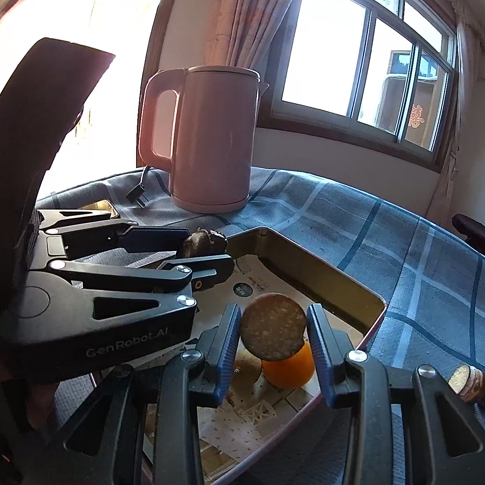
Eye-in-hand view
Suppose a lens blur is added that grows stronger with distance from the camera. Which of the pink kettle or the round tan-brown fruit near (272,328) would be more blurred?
The pink kettle
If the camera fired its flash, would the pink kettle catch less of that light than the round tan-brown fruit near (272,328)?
Yes
